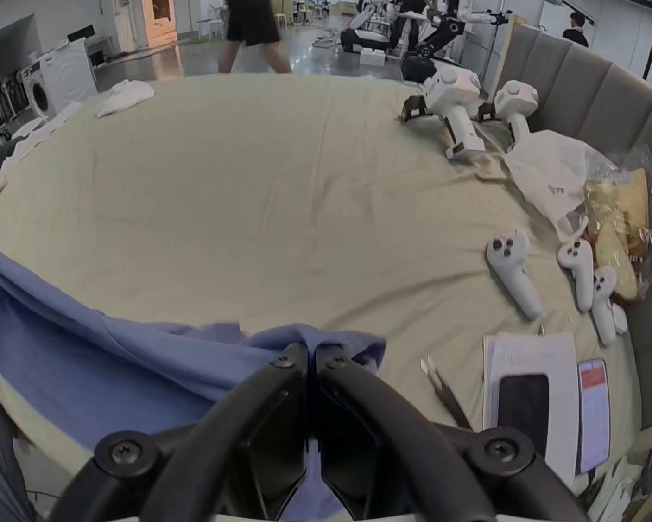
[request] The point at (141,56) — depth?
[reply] 352.4 cm.
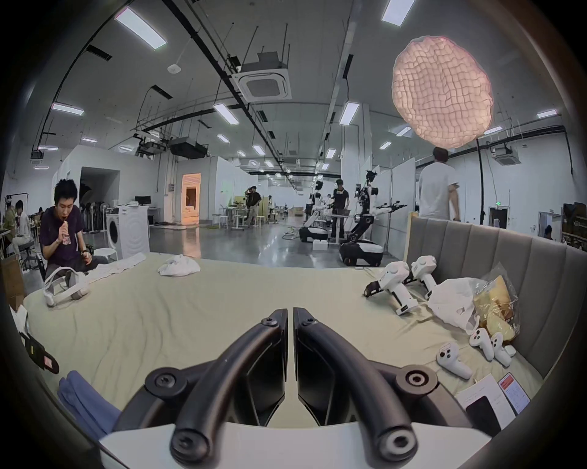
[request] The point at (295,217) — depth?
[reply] 692.3 cm.
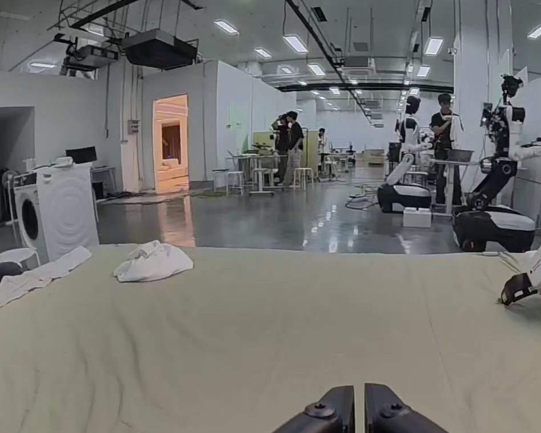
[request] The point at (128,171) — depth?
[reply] 736.8 cm.
